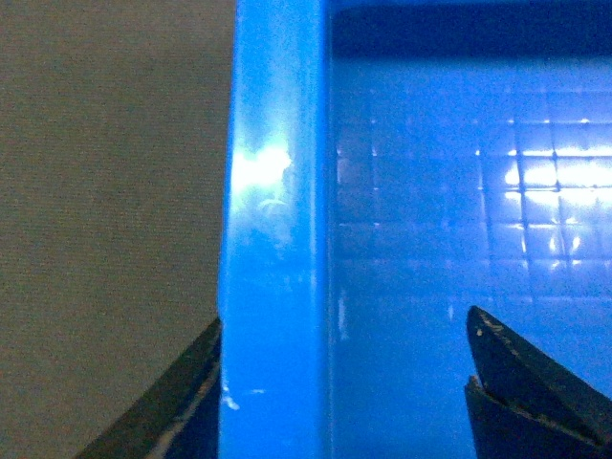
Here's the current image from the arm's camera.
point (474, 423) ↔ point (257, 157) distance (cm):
8
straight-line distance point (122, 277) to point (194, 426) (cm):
17
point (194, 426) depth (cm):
7
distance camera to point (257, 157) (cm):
7
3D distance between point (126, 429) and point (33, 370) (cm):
20
